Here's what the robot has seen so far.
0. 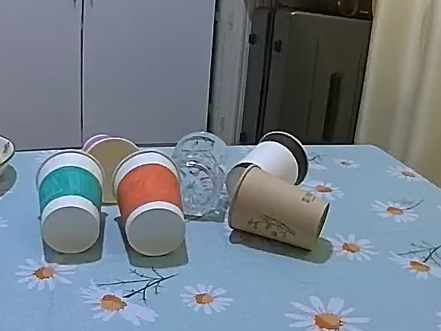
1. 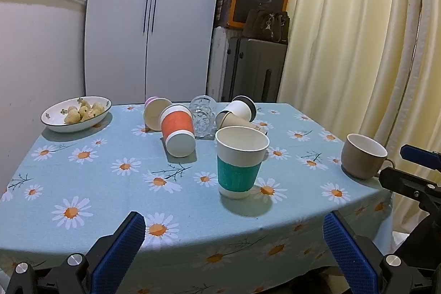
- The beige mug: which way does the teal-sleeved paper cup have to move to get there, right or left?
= right
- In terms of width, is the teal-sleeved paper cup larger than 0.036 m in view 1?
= Yes
